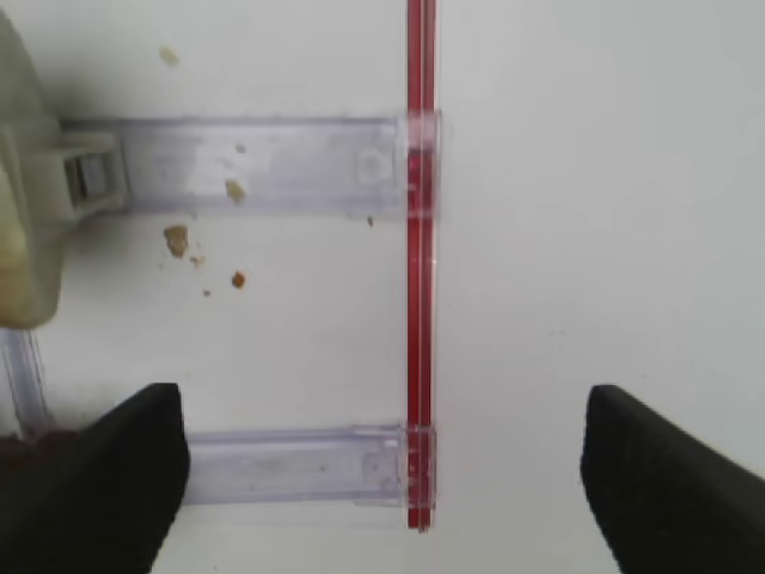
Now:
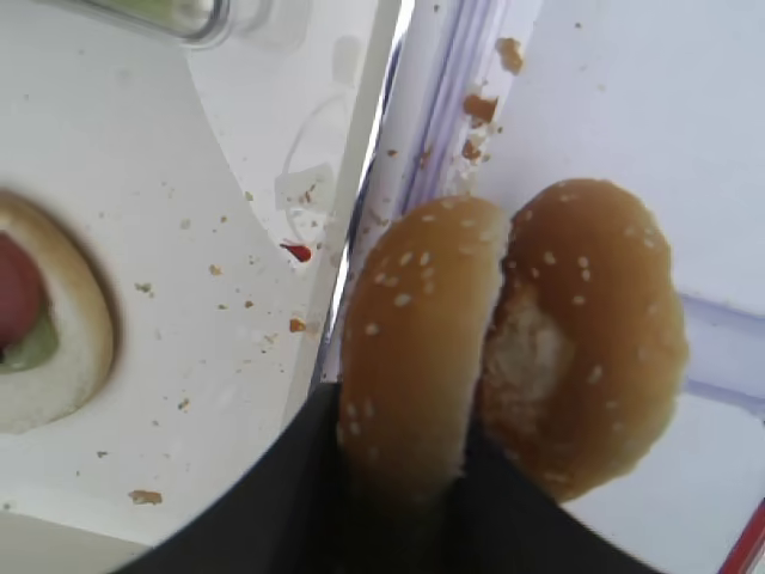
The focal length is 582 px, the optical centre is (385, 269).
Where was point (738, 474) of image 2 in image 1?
[372, 280]
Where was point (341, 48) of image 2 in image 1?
out of view
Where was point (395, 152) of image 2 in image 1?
out of view
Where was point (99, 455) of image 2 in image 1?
out of view
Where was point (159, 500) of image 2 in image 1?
out of view
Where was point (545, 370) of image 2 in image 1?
out of view
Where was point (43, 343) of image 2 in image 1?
out of view
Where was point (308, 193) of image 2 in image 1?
out of view
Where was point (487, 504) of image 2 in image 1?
on the gripper
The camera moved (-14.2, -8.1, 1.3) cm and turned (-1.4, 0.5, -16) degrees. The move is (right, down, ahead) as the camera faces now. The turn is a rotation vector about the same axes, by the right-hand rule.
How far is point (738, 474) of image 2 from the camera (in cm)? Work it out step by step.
In image 1: (372, 280)
Lens distortion: small
Without the rotation = (372, 280) rotated by (1.4, -0.5, 16) degrees = (366, 261)
Parallax in x = 366 - 738 = -372 px
Pixels from centre = 366 - 385 = -19 px
Depth = (focal length * move right - pixels from centre * move ahead) / parallax = (582 * (-14.2) - (-19) * 1.3) / (-372) = (-8264.4 - (-24.7)) / (-372) = -8239.7 / (-372) = 22.1 cm
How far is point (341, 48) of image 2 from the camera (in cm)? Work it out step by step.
In image 1: out of view, so can't triangulate
Depth: about 17.9 cm
